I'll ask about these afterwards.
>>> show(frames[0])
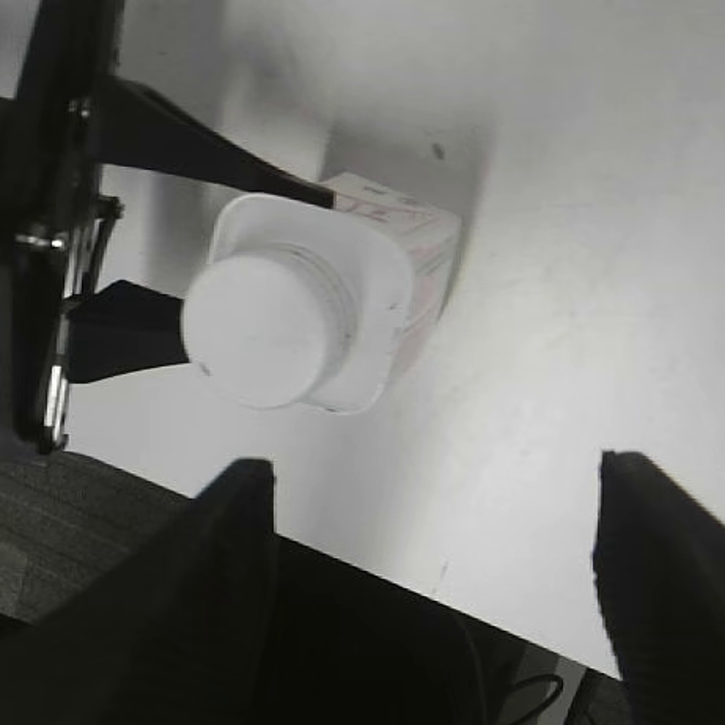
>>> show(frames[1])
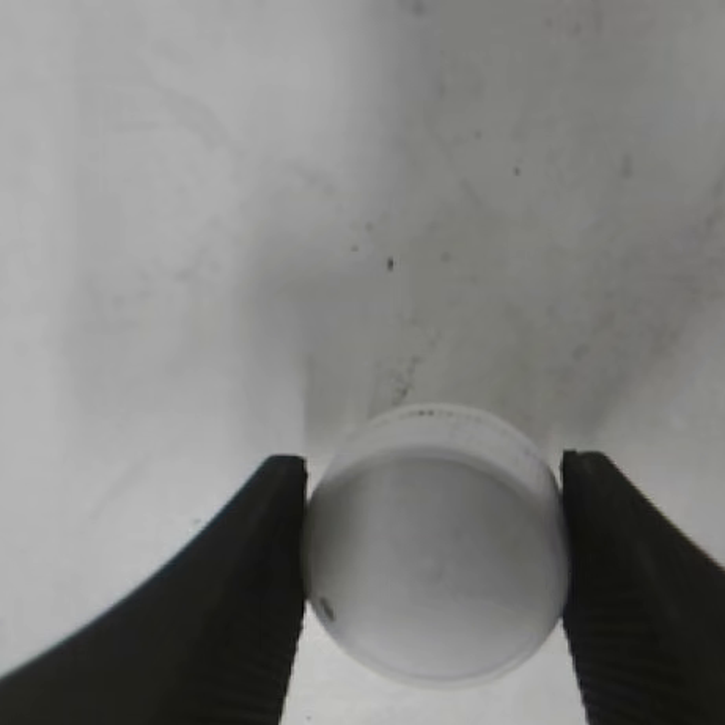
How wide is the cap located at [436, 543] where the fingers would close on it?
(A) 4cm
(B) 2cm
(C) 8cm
(A)
